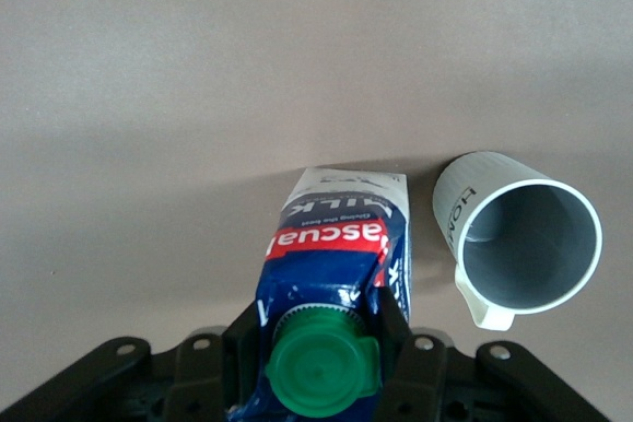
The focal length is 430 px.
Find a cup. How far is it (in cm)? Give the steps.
Position in the image: (523, 235)
Edges: (480, 152), (553, 306)
Size in pixels = √((553 − 480)² + (306 − 152)²) = 170 px
True size ≈ 11.2 cm
Distance = focal length × true size / size in pixels = 430 × 11.2 / 170 = 28.3 cm
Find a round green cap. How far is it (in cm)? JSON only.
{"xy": [329, 372], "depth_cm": 9.6}
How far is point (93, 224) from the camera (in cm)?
33.8
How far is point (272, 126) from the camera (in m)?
0.32
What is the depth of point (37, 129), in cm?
32.1
